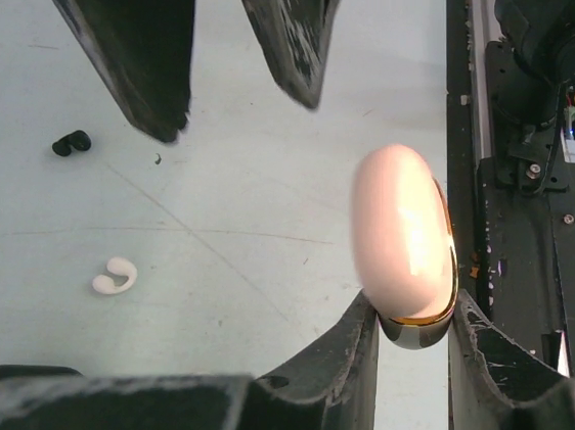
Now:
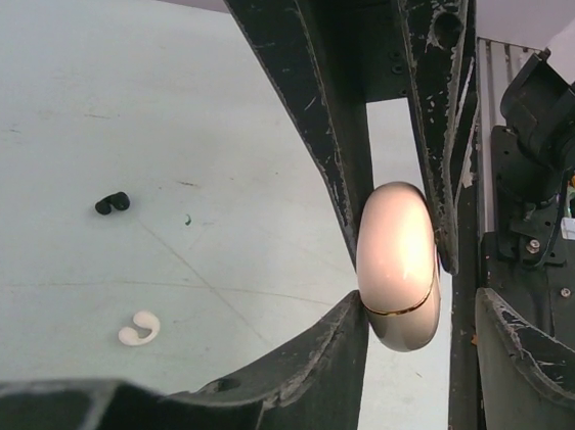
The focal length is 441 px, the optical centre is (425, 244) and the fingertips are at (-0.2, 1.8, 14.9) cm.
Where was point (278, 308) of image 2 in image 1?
[263, 249]
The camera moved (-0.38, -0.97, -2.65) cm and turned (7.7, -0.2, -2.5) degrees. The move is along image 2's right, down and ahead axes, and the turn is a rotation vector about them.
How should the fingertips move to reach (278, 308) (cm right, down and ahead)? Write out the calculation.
Same point in image 1: (263, 249)
Lens distortion: small
Without the rotation = (263, 249) rotated by (-7.7, 0.2, 2.5) degrees = (262, 302)
Shift in x = 262 - 278 = -16 px
Pixels from centre = 262 - 425 = -163 px
Depth = (focal length * move right - pixels from centre * move ahead) / shift = (441 * (-0.38) - (-163) * (-2.65)) / (-16) = (-167.58 - 431.95) / (-16) = -599.53 / (-16) = 37.5 cm
Right of the camera = (x - centre x) * depth / focal length = (278 - 425) * 37.5 / 441 = -12.5 cm
Down from the camera = (y - centre y) * depth / focal length = (308 - 244) * 37.5 / 441 = 5.4 cm
From the fingertips = (right, down, depth) - fingertips = (-12.5, 5.4, 37.5) - (-0.2, 1.8, 14.9) = (-12.3, 3.6, 22.6) cm
Would the fingertips close on that exact spot? no
